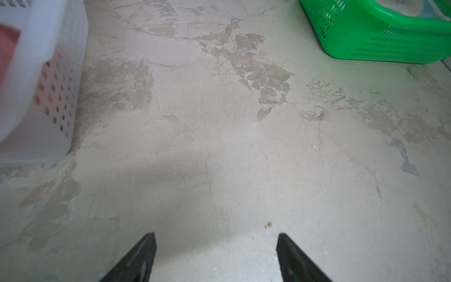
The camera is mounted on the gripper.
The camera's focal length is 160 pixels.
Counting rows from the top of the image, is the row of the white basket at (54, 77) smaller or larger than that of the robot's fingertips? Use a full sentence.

The row number is smaller for the white basket at (54, 77).

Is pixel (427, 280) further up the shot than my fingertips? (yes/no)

No.

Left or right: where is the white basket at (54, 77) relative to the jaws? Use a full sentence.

Compared with the jaws, the white basket at (54, 77) is off to the left.

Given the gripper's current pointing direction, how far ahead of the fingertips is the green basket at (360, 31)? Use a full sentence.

Looking down the gripper's axis, the fingertips are behind the green basket at (360, 31) by 23.1 centimeters.

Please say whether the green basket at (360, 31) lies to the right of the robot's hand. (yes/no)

Yes.

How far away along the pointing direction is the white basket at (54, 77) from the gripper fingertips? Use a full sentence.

The axial distance from the jaws to the white basket at (54, 77) is 7.7 centimeters.

